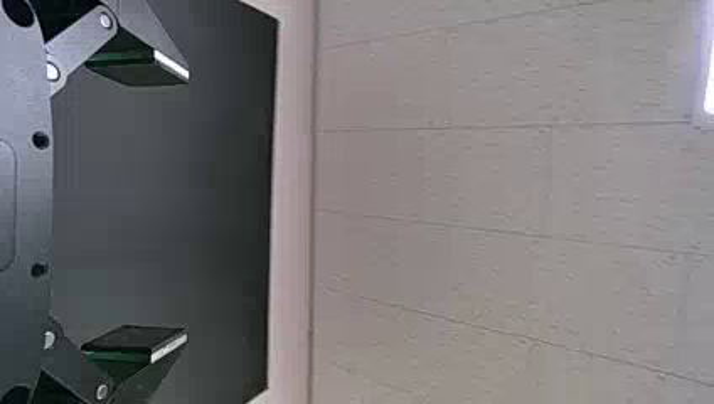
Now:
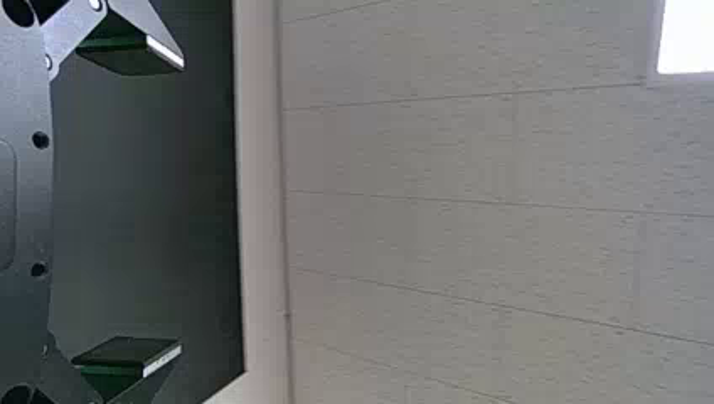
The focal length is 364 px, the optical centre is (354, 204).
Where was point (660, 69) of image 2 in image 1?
[707, 109]
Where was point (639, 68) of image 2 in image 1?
[686, 106]
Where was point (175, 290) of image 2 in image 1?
[207, 305]
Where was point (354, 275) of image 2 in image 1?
[380, 298]
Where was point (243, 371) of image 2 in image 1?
[265, 387]
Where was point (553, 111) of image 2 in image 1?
[591, 146]
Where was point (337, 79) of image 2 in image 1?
[372, 105]
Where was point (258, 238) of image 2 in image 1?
[287, 255]
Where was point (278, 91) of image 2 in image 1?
[313, 113]
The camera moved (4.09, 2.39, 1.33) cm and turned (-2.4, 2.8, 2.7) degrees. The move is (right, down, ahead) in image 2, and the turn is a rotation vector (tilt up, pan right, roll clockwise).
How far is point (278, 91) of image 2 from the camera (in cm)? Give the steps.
Match in image 1: (313, 113)
Lens distortion: small
Without the rotation = (313, 113) rotated by (2.4, -2.8, -2.7) degrees = (290, 98)
Parallax in x = 290 - 278 = 12 px
Pixels from centre = 290 - 354 = -64 px
Depth = (focal length * move right - pixels from centre * move ahead) / parallax = (364 * 4.09 - (-64) * 1.33) / 12 = (1488.76 - (-85.12)) / 12 = 1573.88 / 12 = 131.2 cm
